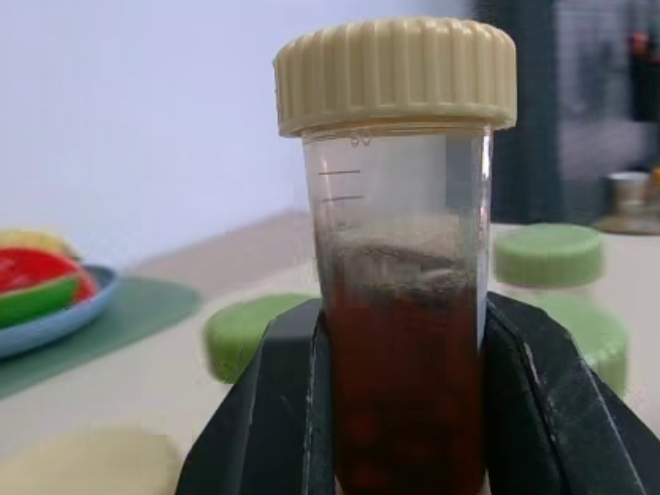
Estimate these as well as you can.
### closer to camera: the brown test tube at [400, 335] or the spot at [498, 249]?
the brown test tube at [400, 335]

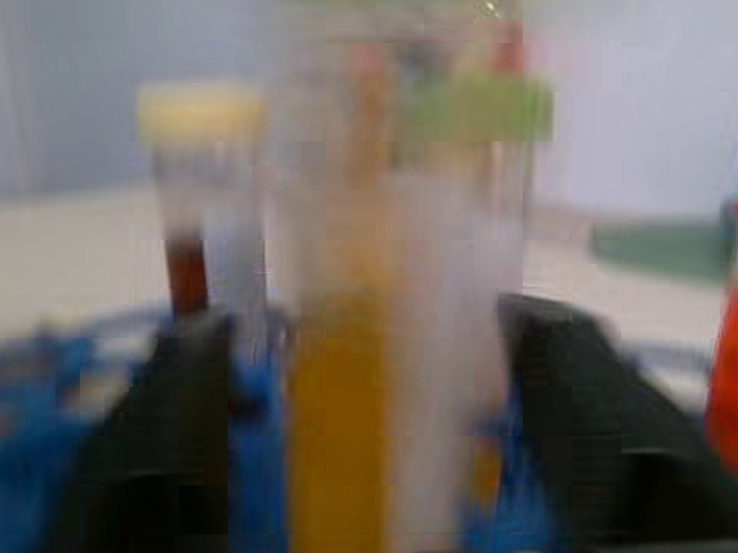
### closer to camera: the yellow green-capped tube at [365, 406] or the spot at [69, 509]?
the spot at [69, 509]

